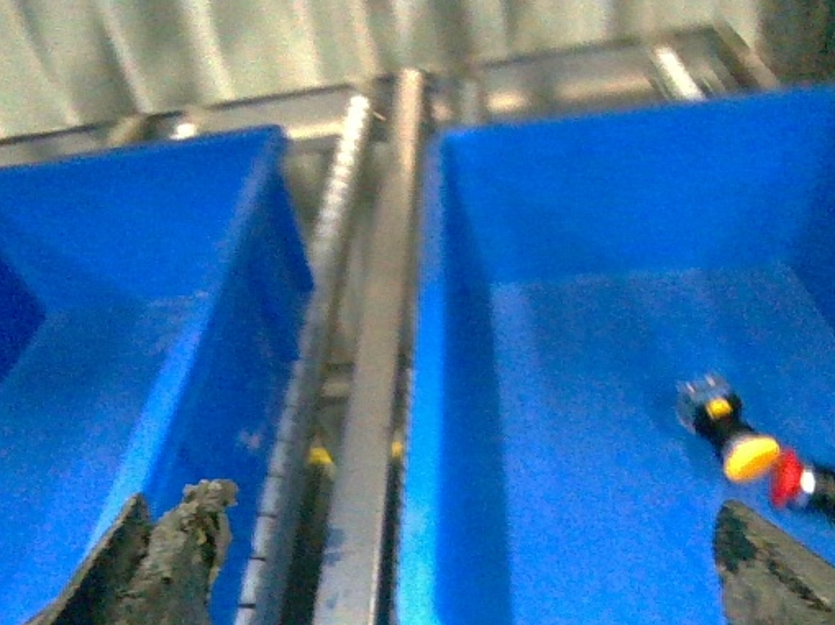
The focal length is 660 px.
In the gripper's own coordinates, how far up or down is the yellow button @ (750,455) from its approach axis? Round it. The up/down offset of the yellow button @ (750,455) from the tool axis, in the gripper's own frame, is 20 centimetres down.
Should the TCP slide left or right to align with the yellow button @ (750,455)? Compared with the jaws, the yellow button @ (750,455) is off to the right.
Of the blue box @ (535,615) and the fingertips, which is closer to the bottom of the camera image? The blue box @ (535,615) is nearer the bottom of the camera image than the fingertips.
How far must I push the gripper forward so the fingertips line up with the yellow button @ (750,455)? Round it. For the fingertips to be even with the yellow button @ (750,455), the arm must advance 27 centimetres.
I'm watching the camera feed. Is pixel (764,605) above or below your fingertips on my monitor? Pixel (764,605) appears below the fingertips in the shot.
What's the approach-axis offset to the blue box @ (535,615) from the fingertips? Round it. Measured along the approach axis, the fingertips are short of the blue box @ (535,615) by 20 centimetres.
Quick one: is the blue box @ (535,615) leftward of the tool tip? no
